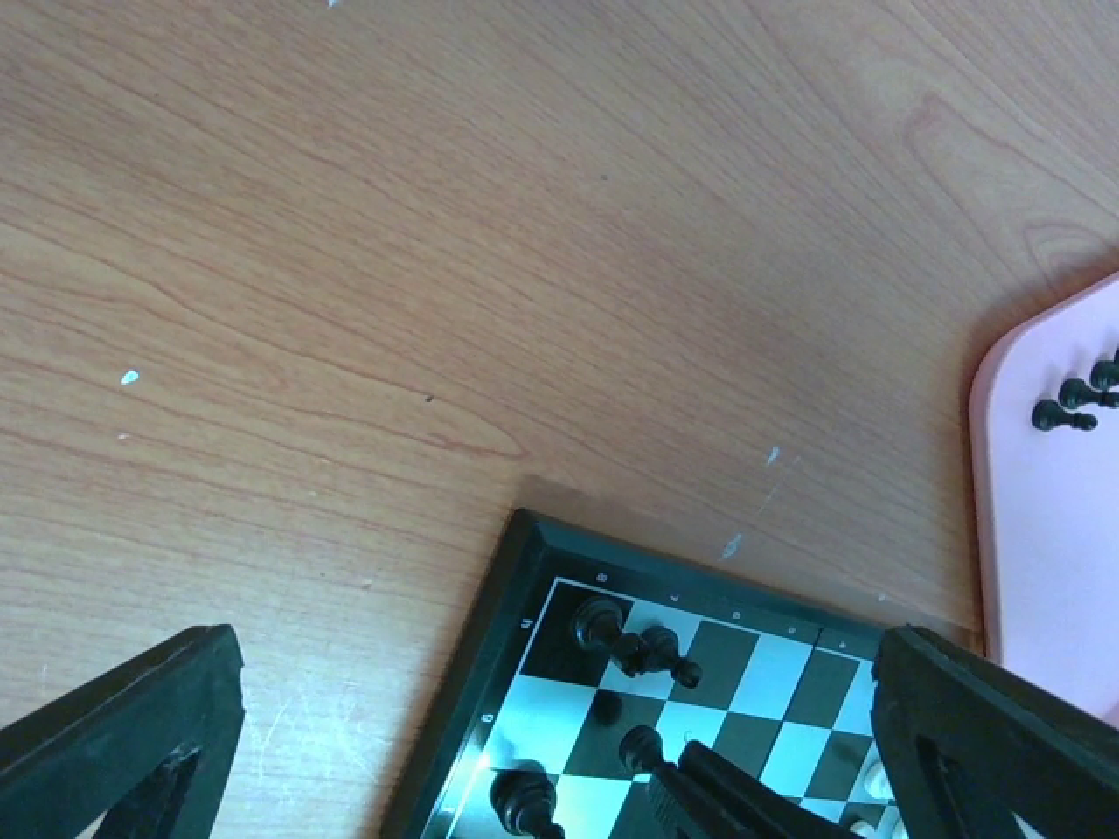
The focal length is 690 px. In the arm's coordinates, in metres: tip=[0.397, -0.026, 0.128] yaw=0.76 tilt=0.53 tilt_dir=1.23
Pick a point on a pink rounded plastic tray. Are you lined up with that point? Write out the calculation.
Pink rounded plastic tray: pixel (1046, 485)
Spot straight below the gripper: (372, 472)
Error right in the image ~ 0.341 m
Error up in the image ~ -0.049 m
Image right, in the arm's axes = (cos(yaw), sin(yaw)) = (cos(0.76), sin(0.76)) = (0.725, 0.689)
Image up, in the arm's axes = (-sin(yaw), cos(yaw)) = (-0.689, 0.725)
Move = error right * image right + error up * image up = 0.341 * (0.725, 0.689) + (-0.049) * (-0.689, 0.725) = (0.281, 0.199) m
Goal = tip + move = (0.397, -0.026) + (0.281, 0.199) = (0.678, 0.173) m
Distance to move = sqrt(0.281**2 + 0.199**2) = 0.344 m
Lined up (within 0.02 m)? 0.344 >= 0.02, so no
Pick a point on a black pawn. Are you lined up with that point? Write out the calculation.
Black pawn: pixel (1046, 418)
Spot straight below the gripper: (372, 472)
Error right in the image ~ 0.318 m
Error up in the image ~ -0.011 m, ignoring height (the point only appears above the landing spot because of the viewpoint)
Image right, in the arm's axes = (cos(yaw), sin(yaw)) = (cos(0.76), sin(0.76)) = (0.725, 0.689)
Image up, in the arm's axes = (-sin(yaw), cos(yaw)) = (-0.689, 0.725)
Move = error right * image right + error up * image up = 0.318 * (0.725, 0.689) + (-0.011) * (-0.689, 0.725) = (0.238, 0.211) m
Goal = tip + move = (0.397, -0.026) + (0.238, 0.211) = (0.635, 0.185) m
Distance to move = sqrt(0.238**2 + 0.211**2) = 0.318 m
Lined up (within 0.02 m)? 0.318 >= 0.02, so no
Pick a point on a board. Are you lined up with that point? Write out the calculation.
Board: pixel (782, 698)
Spot straight below the gripper: (372, 472)
Error right in the image ~ 0.151 m
Error up in the image ~ -0.108 m
Image right, in the arm's axes = (cos(yaw), sin(yaw)) = (cos(0.76), sin(0.76)) = (0.725, 0.689)
Image up, in the arm's axes = (-sin(yaw), cos(yaw)) = (-0.689, 0.725)
Move = error right * image right + error up * image up = 0.151 * (0.725, 0.689) + (-0.108) * (-0.689, 0.725) = (0.184, 0.026) m
Goal = tip + move = (0.397, -0.026) + (0.184, 0.026) = (0.581, 0.000) m
Distance to move = sqrt(0.184**2 + 0.026**2) = 0.186 m
Lined up (within 0.02 m)? 0.186 >= 0.02, so no
